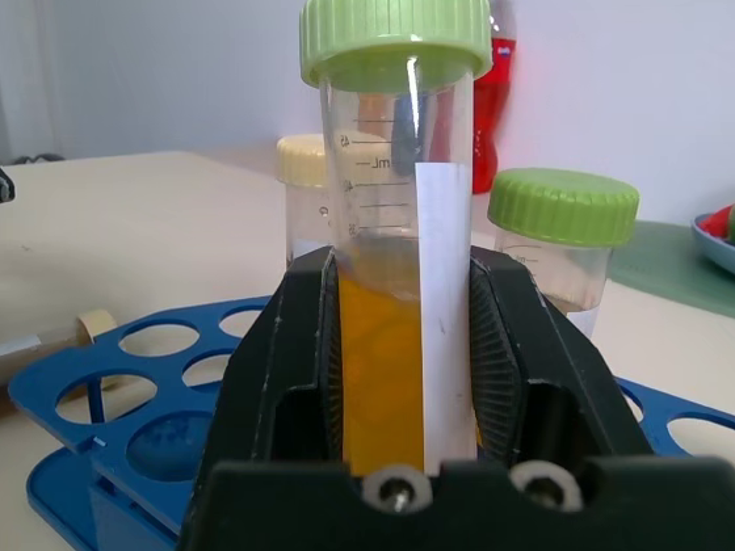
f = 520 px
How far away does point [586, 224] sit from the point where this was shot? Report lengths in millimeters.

110

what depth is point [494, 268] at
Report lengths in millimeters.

89

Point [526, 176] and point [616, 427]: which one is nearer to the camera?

point [616, 427]

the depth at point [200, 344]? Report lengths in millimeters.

177

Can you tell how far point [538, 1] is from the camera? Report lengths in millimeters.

565

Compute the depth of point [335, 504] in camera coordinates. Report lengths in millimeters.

56

